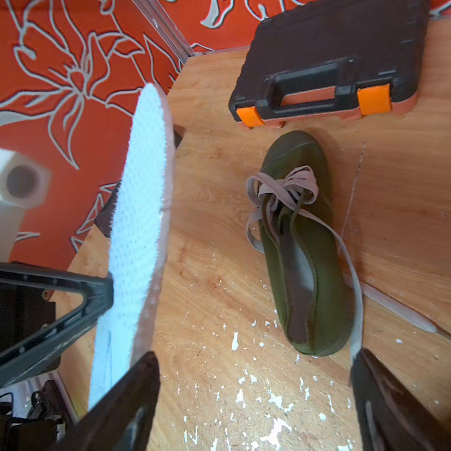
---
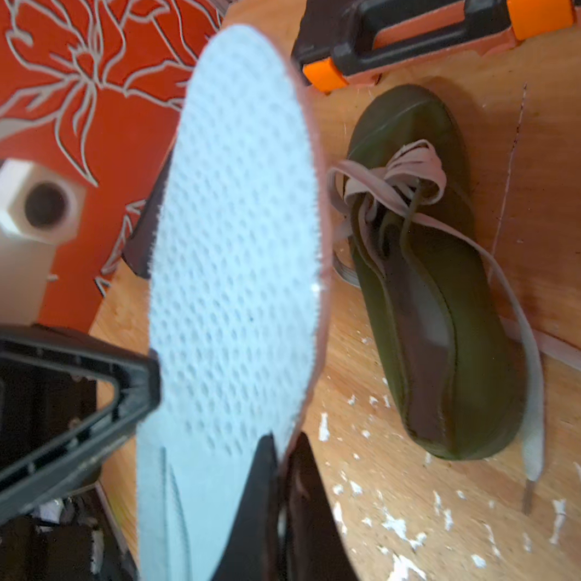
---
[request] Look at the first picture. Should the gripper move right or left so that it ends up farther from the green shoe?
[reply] Left.
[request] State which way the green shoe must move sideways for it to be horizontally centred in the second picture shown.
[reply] Left.
